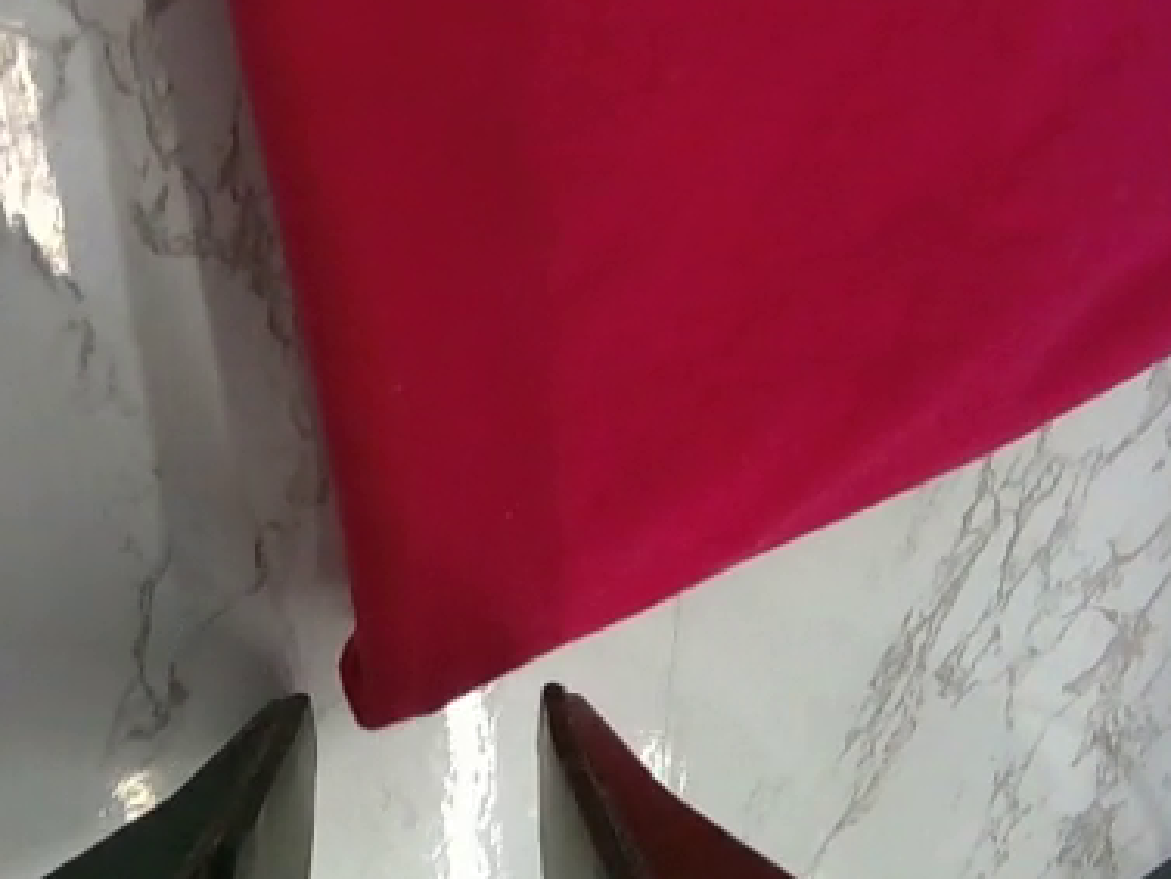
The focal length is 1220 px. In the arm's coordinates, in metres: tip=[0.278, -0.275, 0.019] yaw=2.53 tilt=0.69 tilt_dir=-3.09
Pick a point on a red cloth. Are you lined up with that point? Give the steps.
Red cloth: pixel (737, 166)
Going straight down, the gripper lands at: (419, 725)
Error right in the picture: about 0.040 m
Error up in the picture: about 0.063 m
Picture right, in the arm's axes = (cos(yaw), sin(yaw)) = (cos(2.53), sin(2.53)) = (-0.819, 0.574)
Picture up, in the arm's axes = (-sin(yaw), cos(yaw)) = (-0.574, -0.819)
Move = error right * picture right + error up * picture up = 0.040 * (-0.819, 0.574) + 0.063 * (-0.574, -0.819) = (-0.069, -0.029) m
Target = tip + move = (0.278, -0.275) + (-0.069, -0.029) = (0.209, -0.304) m
Distance to move = sqrt((-0.069)^2 + (-0.029)^2) = 0.075 m
Lined up (within 0.02 m)? 0.075 >= 0.02, so no
